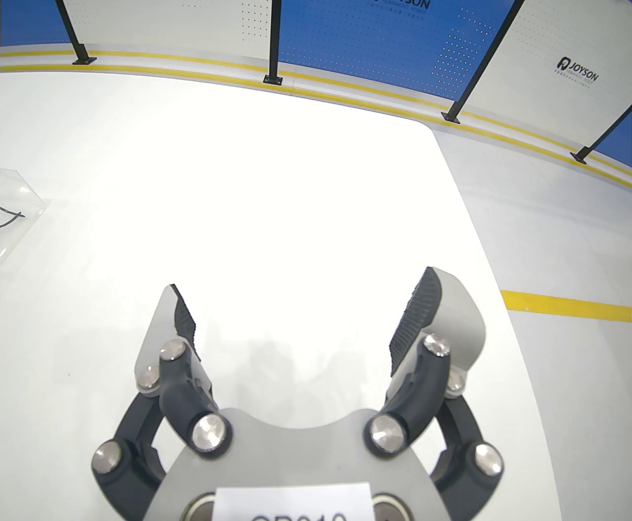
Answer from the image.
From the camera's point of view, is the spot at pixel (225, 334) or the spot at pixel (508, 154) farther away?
the spot at pixel (508, 154)
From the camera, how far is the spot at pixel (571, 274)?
about 1.25 metres
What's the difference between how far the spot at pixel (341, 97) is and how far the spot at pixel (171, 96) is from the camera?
about 1.29 metres
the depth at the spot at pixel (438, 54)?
about 1.42 metres
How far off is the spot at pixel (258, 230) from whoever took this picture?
about 0.25 metres
